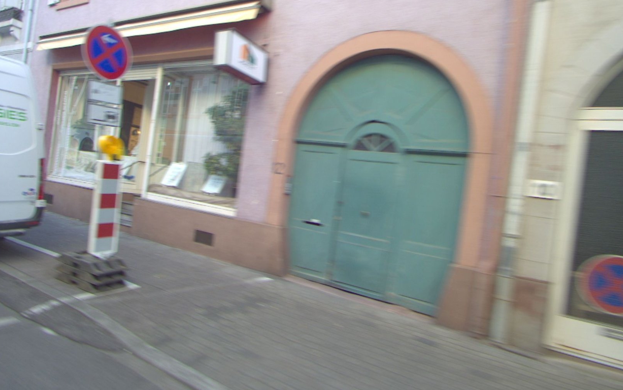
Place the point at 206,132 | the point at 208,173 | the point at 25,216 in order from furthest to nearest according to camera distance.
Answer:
the point at 206,132 > the point at 208,173 > the point at 25,216

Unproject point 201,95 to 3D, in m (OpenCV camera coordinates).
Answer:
(-2.33, -2.02, 7.93)

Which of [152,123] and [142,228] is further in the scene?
[152,123]

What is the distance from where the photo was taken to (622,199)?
12.7 metres

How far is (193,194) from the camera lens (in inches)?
285

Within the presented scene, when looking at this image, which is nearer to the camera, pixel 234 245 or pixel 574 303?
pixel 574 303

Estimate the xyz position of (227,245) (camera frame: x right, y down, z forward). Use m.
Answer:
(-1.40, 0.80, 6.26)

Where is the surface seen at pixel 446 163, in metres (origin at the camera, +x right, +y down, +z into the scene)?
(1.72, -0.39, 4.96)

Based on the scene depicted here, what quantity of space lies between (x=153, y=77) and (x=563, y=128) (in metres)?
7.13

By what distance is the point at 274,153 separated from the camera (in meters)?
5.95

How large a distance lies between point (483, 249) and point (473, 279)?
36 centimetres

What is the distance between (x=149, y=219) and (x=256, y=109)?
10.1ft

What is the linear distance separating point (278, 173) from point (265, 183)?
1.05 ft

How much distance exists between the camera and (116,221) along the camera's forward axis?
4407 mm

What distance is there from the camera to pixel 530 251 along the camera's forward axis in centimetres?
430

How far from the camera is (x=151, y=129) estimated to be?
9040 millimetres

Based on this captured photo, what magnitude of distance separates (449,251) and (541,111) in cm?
185

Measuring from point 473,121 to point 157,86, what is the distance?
19.7ft

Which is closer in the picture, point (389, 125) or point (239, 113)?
point (389, 125)

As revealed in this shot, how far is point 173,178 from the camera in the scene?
25.6ft

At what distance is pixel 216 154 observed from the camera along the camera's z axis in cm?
768

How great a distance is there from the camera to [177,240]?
22.5 feet

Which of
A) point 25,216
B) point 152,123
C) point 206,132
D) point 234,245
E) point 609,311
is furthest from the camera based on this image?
point 152,123
